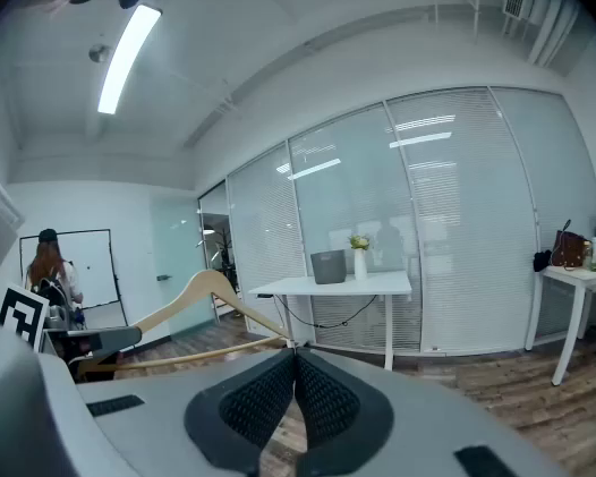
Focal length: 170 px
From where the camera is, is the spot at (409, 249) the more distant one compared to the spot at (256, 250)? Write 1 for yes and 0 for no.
0
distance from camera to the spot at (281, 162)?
1.99 m.
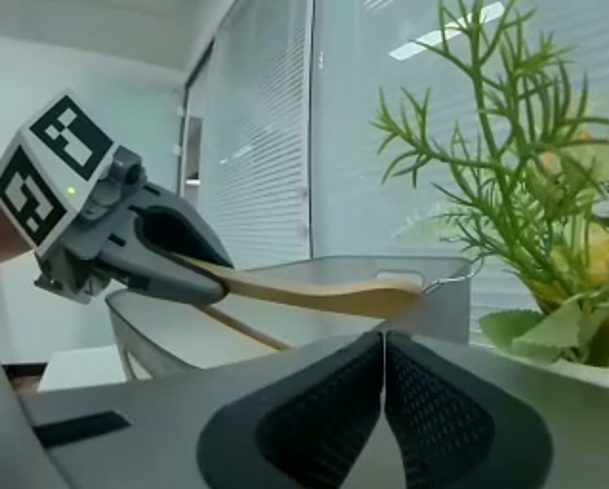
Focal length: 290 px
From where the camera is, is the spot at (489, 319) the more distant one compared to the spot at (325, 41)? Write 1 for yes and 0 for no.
0
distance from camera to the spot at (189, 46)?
2.37 m.
